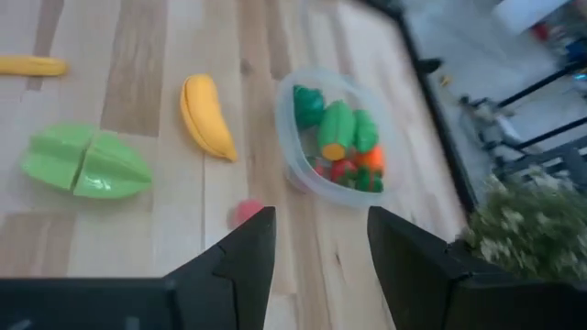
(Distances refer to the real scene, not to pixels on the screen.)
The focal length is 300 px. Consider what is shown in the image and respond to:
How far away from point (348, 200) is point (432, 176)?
0.260 metres

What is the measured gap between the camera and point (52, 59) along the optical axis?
9.63 inches

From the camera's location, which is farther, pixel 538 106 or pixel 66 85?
pixel 538 106

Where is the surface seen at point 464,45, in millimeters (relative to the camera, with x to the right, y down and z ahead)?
(1893, -1359, 3309)

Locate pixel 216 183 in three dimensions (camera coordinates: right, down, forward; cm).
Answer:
(-7.5, 1.6, 28.8)

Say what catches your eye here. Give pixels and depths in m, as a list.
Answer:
- star fruit (85,163): 0.200 m

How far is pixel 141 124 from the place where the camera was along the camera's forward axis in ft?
0.892

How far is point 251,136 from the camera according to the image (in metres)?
0.334

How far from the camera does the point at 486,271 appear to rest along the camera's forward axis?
0.201ft

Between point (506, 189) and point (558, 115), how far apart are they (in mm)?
3860

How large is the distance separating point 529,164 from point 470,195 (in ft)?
9.739

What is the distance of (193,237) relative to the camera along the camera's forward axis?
0.841ft

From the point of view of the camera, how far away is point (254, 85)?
36.7 cm

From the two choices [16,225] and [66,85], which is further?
[66,85]

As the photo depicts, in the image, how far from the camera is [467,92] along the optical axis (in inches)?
112.58

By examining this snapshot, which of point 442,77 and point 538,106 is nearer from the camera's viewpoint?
point 442,77

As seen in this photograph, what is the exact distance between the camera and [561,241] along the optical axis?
0.248 m

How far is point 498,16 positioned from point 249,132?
5.050 m
